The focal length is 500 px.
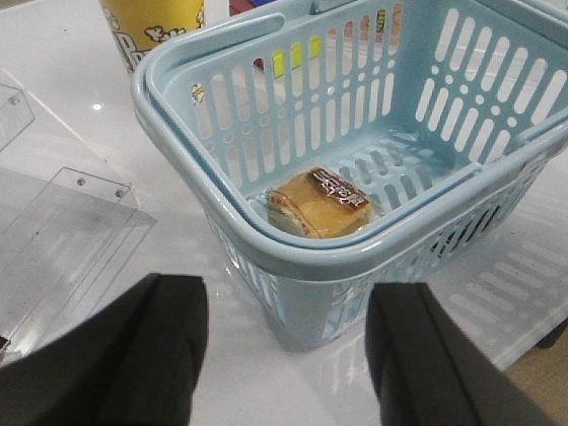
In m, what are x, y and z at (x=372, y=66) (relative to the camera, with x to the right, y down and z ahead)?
(0.087, -0.144, 0.485)

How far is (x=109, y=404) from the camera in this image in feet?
0.258

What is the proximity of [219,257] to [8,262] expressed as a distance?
19.6 cm

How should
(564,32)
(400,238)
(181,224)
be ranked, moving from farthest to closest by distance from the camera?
(181,224), (564,32), (400,238)

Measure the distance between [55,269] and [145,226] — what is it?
0.088 metres

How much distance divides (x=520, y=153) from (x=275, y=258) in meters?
0.156

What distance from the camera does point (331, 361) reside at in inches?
16.05

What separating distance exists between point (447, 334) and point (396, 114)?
0.484 metres

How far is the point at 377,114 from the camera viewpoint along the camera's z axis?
53.8 cm

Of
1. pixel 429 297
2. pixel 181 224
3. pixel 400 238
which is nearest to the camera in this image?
pixel 429 297

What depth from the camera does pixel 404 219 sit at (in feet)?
0.862

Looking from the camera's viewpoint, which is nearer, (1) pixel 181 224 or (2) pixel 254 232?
(2) pixel 254 232

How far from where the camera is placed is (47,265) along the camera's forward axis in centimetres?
47.1

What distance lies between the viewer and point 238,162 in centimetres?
46.4

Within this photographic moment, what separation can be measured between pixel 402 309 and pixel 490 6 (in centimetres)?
39.7

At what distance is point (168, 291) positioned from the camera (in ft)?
0.358

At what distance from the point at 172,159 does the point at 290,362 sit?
199 mm

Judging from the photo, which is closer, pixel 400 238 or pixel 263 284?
pixel 400 238

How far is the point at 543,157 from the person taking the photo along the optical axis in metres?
0.300

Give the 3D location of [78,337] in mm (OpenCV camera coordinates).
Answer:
(-35, 21, 86)

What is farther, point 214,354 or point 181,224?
point 181,224

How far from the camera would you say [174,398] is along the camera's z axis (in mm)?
85

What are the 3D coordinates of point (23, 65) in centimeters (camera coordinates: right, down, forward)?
(-34.5, -19.6, 66.6)
